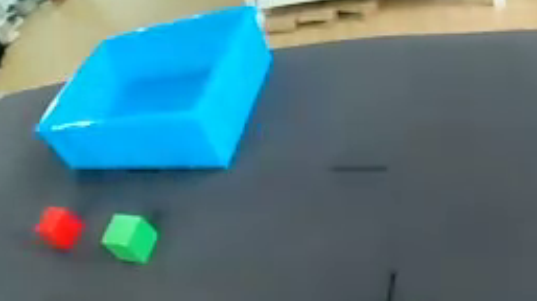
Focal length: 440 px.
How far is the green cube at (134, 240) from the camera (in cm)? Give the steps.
True size: about 4.6 cm
Edges: (107, 226), (154, 250)
Size in pixels = sqrt((154 - 107)^2 + (250 - 226)^2) = 53 px
Depth = focal length * true size / size in pixels = 440 * 4.6 / 53 = 38.2 cm
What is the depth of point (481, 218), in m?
0.277
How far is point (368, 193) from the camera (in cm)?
32.8
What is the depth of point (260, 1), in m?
1.938
